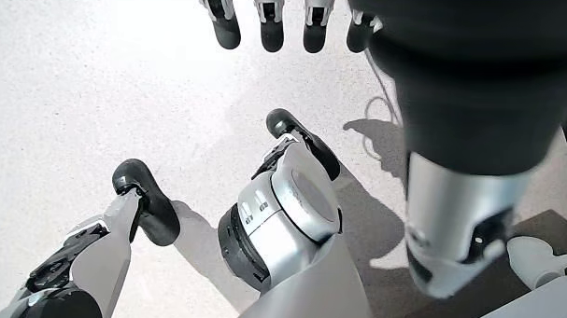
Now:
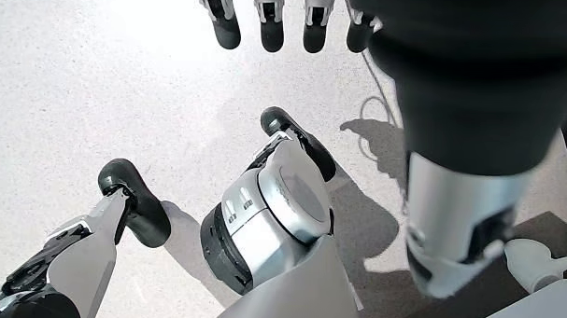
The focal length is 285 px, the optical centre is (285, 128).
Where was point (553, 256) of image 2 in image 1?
[555, 254]
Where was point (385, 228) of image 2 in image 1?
[389, 227]
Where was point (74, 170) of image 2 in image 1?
[86, 171]
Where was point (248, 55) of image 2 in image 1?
[253, 58]
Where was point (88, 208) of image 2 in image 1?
[100, 208]
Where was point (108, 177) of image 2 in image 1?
[122, 177]
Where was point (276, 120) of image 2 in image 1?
[281, 122]
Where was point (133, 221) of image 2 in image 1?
[145, 220]
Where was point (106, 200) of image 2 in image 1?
[120, 199]
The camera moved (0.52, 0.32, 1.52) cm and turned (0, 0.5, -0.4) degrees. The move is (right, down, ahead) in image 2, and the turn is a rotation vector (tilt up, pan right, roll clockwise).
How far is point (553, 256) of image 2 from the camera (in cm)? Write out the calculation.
Same point in image 1: (555, 254)
Lens distortion: small
Corrected for the turn = (555, 254) rotated by (0, -0.5, 0.4) degrees = (549, 255)
Disparity in x = 549 - 553 = -4 px, too small to triangulate
Estimated depth ~ 62.6 cm
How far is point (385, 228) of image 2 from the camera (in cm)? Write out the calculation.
Same point in image 1: (389, 227)
Lens distortion: small
Corrected for the turn = (389, 227) rotated by (0, -0.5, 0.4) degrees = (386, 227)
Disparity in x = 386 - 385 = 1 px, too small to triangulate
Estimated depth ~ 61.8 cm
